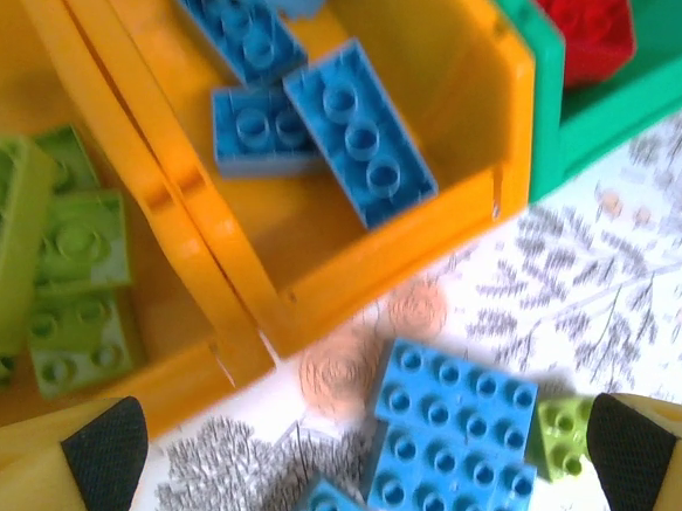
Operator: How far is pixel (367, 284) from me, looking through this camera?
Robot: Approximately 17.1 cm
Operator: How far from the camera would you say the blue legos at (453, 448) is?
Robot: Approximately 17.6 cm
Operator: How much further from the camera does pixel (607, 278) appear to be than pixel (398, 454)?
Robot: Approximately 4.8 cm
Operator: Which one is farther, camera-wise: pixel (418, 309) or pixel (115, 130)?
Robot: Pixel (418, 309)
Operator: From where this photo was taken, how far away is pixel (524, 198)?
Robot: Approximately 18.8 cm
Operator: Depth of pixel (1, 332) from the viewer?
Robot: Approximately 13.3 cm
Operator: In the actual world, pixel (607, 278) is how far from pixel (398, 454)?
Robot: Approximately 13.7 cm
